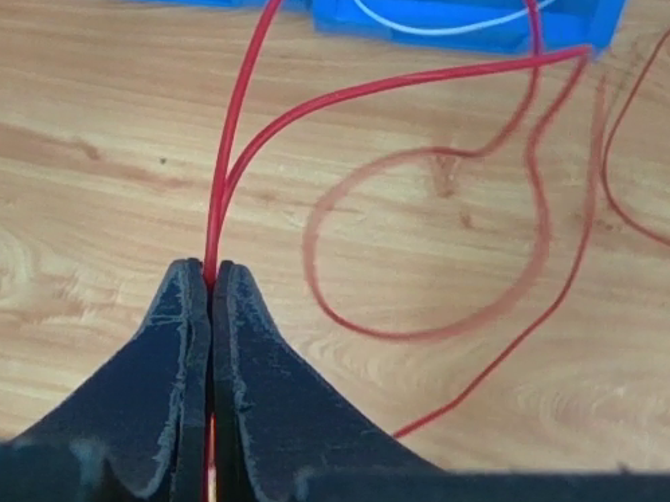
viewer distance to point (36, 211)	51.7 centimetres.
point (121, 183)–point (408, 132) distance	17.4 centimetres.
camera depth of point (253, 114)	51.6 centimetres.
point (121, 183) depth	51.6 centimetres.
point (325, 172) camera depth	51.2 centimetres.
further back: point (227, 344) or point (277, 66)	Point (277, 66).
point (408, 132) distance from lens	51.2 centimetres.
